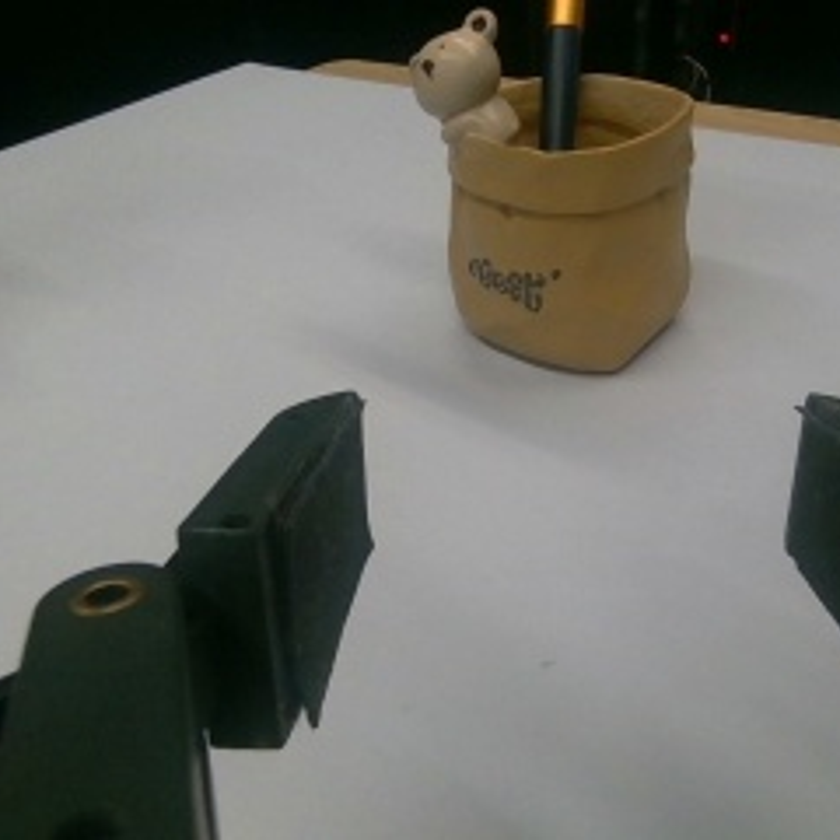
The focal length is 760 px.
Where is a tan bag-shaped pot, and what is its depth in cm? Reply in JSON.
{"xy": [568, 246], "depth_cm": 22.7}
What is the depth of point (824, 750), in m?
0.151
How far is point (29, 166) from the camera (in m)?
0.490
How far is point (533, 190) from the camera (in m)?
0.219
